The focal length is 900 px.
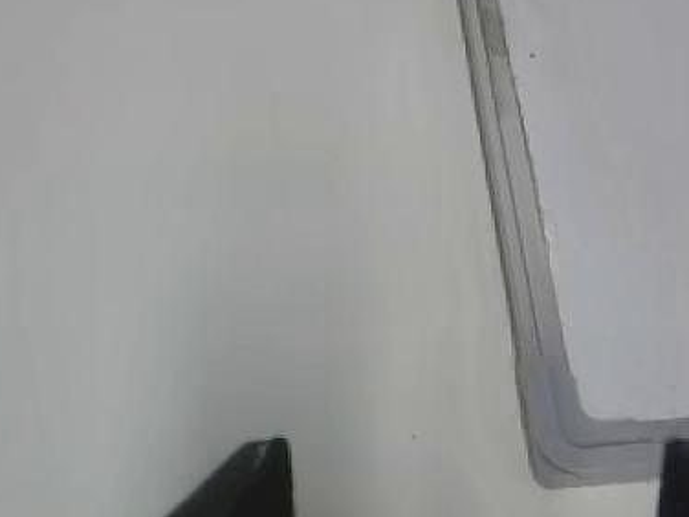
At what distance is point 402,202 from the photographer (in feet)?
1.303

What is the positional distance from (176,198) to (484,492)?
0.622ft

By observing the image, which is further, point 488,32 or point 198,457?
point 488,32

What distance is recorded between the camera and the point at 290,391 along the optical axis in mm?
358

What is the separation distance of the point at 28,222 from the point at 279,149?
114 millimetres

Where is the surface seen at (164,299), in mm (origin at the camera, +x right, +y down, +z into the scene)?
(-75, 17, 388)

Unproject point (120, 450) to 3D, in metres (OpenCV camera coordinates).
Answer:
(-0.085, 0.073, 0.355)

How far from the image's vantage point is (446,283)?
14.69 inches

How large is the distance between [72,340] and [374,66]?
0.186 meters

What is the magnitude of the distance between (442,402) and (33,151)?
0.748 feet

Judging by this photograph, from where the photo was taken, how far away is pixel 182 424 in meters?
0.357

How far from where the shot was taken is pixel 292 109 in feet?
1.421

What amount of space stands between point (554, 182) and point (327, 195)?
0.101 metres

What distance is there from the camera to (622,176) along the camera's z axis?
1.268ft

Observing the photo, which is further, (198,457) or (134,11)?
(134,11)

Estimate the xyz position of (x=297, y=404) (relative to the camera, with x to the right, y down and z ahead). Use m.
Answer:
(-0.018, 0.057, 0.355)

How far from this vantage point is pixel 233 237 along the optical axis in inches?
15.73

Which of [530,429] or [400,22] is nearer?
[530,429]

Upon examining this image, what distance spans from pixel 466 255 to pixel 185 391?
0.126 m

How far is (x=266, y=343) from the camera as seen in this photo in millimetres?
371

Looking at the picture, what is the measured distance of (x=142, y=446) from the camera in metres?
0.355
